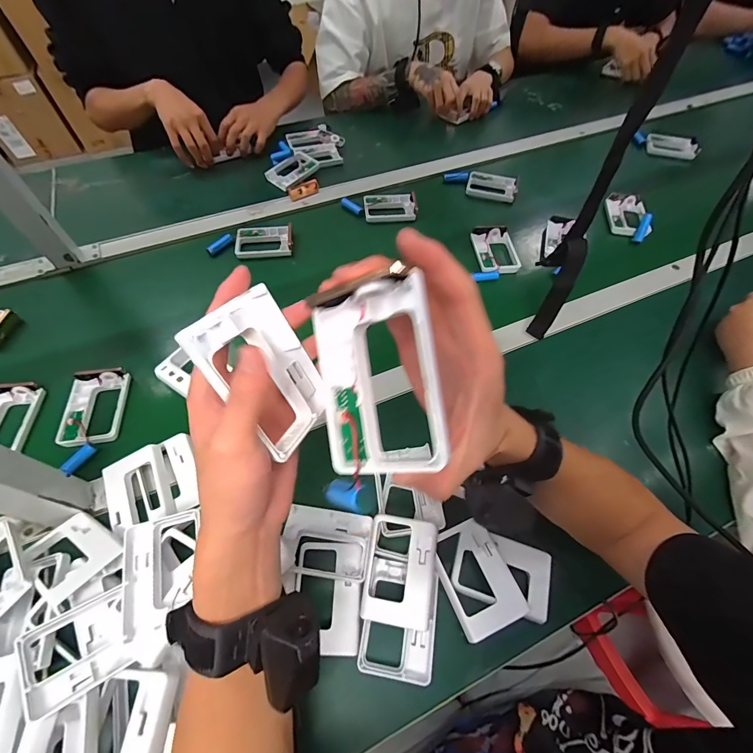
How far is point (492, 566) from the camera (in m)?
0.348
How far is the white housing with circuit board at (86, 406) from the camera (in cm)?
46.4
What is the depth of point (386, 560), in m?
0.345
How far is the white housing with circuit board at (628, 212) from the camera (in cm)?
69.1
